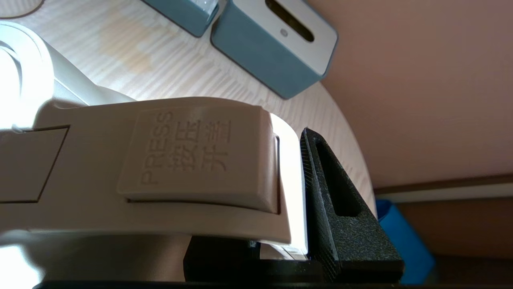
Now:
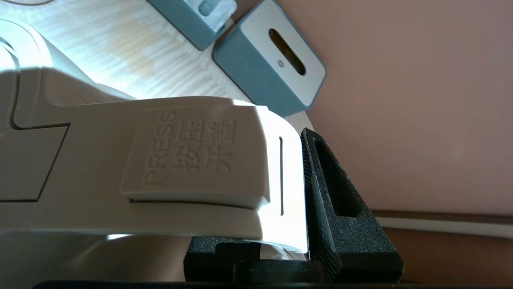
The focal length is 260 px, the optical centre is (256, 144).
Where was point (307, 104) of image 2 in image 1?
[320, 73]
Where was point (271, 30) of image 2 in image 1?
[268, 1]
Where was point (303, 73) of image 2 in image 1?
[311, 40]
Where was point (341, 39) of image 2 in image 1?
out of view
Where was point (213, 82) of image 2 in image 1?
[216, 67]
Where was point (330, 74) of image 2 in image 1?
[343, 38]
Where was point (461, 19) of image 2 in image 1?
out of view
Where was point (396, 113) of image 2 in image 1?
[428, 67]
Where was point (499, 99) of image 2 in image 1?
out of view
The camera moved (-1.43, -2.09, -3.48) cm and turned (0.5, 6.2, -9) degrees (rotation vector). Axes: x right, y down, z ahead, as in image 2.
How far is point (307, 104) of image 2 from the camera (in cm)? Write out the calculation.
In image 1: (320, 73)
Lens distortion: small
Corrected for the turn = (320, 73) rotated by (-0.5, -6.2, 9) degrees = (301, 85)
Disparity in y = 85 − 104 = -19 px
Pixels from centre = 85 − 144 = -59 px
Depth = (focal length × move down − pixels from centre × move ahead) / disparity = (260 × (-2.09) − (-59) × (-3.48)) / (-19) = (-543.4 − 205.32) / (-19) = -748.72 / (-19) = 39.4 cm
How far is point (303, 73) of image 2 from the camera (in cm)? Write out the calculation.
In image 1: (311, 40)
Lens distortion: small
Corrected for the turn = (311, 40) rotated by (-0.5, -6.2, 9) degrees = (297, 52)
Disparity in y = 52 − 73 = -21 px
Pixels from centre = 52 − 144 = -92 px
Depth = (focal length × move down − pixels from centre × move ahead) / disparity = (260 × (-2.09) − (-92) × (-3.48)) / (-21) = (-543.4 − 320.16) / (-21) = -863.56 / (-21) = 41.1 cm
